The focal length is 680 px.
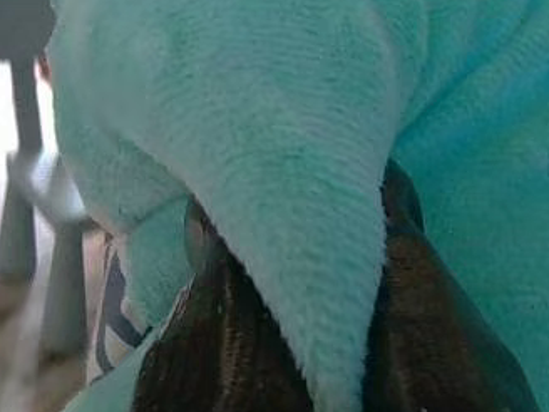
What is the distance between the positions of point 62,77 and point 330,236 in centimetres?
6.6

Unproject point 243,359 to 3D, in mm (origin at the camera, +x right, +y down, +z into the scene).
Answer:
(-3, 13, 59)

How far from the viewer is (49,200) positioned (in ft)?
3.95

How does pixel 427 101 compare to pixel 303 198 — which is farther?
pixel 427 101

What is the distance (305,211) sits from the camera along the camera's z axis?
0.213 feet

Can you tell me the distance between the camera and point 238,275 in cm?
6.5

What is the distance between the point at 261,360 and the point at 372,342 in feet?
0.03

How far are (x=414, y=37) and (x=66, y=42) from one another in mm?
55

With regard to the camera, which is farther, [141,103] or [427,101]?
[427,101]

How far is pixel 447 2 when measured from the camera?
0.356 feet

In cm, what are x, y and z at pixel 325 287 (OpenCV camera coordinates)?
(0.5, 0.7, 6.2)

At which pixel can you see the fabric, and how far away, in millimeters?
[305, 236], 64 millimeters

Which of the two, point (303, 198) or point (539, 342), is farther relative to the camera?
point (539, 342)

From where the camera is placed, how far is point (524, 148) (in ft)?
0.37

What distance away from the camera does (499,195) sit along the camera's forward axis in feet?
0.36

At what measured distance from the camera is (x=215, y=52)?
8.0cm

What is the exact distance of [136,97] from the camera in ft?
0.29
